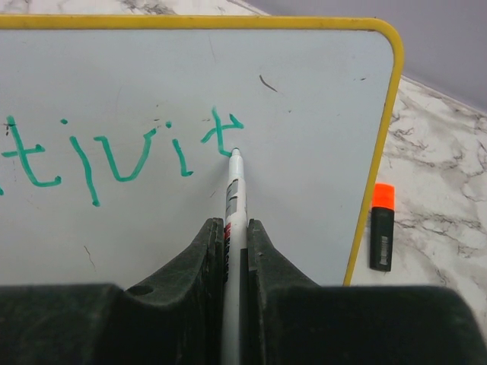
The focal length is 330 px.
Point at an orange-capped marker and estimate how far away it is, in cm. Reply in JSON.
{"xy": [383, 211], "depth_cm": 39.3}
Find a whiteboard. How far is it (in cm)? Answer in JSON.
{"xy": [77, 147], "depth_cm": 17.3}
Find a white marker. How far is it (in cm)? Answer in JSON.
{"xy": [234, 309], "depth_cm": 10.9}
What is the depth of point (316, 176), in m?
0.21
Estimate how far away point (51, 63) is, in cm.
15.1
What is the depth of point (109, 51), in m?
0.15
